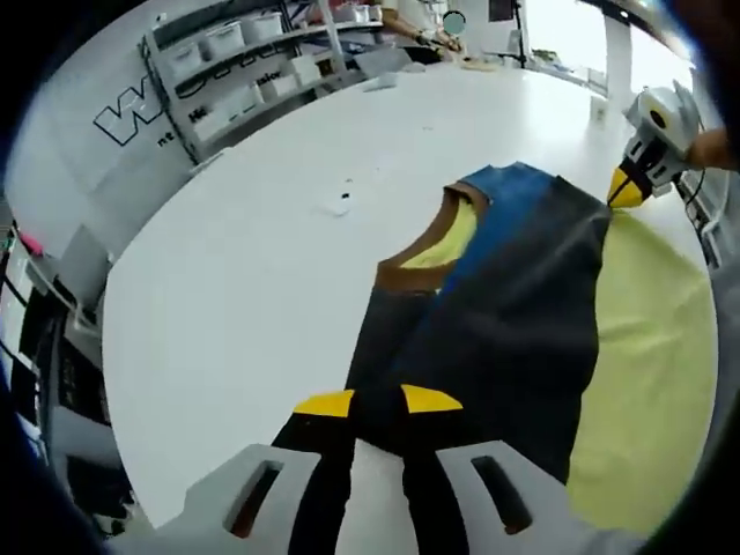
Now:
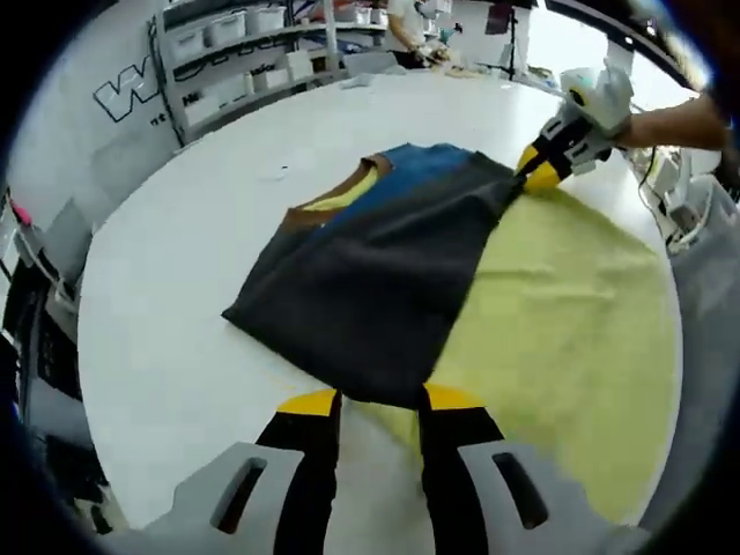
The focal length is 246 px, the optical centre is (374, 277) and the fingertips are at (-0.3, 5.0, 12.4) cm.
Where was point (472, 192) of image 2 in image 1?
[576, 233]
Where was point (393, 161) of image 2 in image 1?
[486, 192]
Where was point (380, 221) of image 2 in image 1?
[504, 282]
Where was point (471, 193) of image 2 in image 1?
[576, 235]
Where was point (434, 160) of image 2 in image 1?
[521, 187]
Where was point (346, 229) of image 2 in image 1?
[468, 297]
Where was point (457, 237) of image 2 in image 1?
[575, 294]
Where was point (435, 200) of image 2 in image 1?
[546, 246]
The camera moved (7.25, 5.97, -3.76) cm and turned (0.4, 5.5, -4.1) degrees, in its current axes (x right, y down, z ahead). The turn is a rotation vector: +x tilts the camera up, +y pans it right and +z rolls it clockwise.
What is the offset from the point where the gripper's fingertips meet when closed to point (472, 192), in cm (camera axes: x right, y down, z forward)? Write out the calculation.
In image 1: (576, 233)
Lens distortion: too large to triangulate
Depth by eye ≈ 22.3 cm
Right of the camera ≈ 9.8 cm
Down from the camera ≈ -8.5 cm
Offset = (right, down, depth) - fingertips = (9.8, -8.5, 22.3) - (-0.3, 5.0, 12.4) = (10.1, -13.5, 9.9) cm
Would closing now pinch that exact spot? no
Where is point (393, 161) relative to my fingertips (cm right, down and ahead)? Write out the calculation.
In image 1: (486, 192)
Lens distortion: too large to triangulate
Depth by eye ≈ 26.7 cm
Right of the camera ≈ 2.2 cm
Down from the camera ≈ -13.7 cm
Offset = (right, down, depth) - fingertips = (2.2, -13.7, 26.7) - (-0.3, 5.0, 12.4) = (2.5, -18.7, 14.3) cm
Would closing now pinch that exact spot? no
